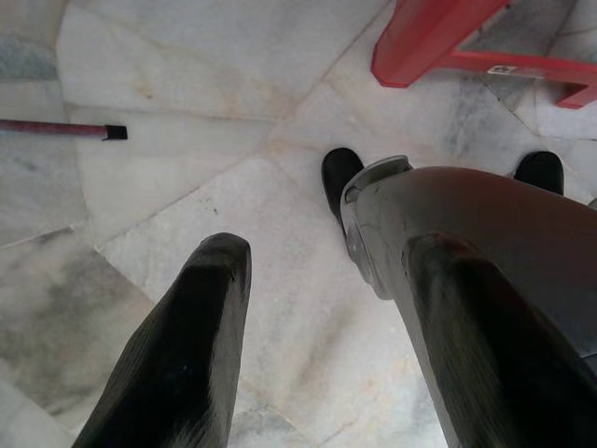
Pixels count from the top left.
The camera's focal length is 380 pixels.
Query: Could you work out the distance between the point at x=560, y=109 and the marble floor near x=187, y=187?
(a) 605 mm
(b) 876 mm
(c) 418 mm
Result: a
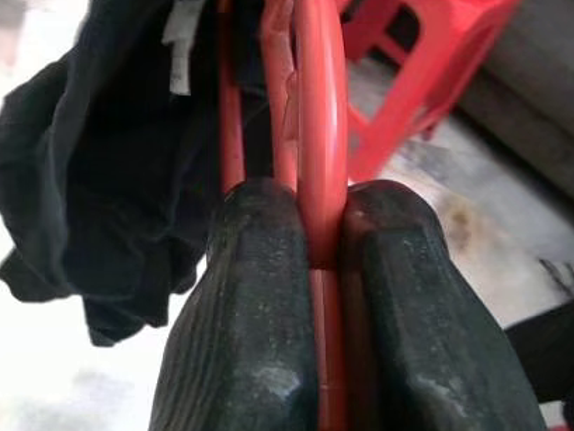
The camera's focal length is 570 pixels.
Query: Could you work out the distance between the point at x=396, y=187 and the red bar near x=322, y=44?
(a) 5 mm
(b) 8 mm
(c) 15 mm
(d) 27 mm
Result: d
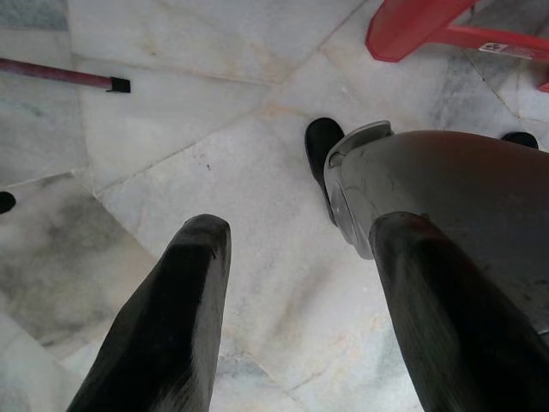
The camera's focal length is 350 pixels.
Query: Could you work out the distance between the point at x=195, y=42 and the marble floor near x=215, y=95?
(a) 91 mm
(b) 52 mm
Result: a
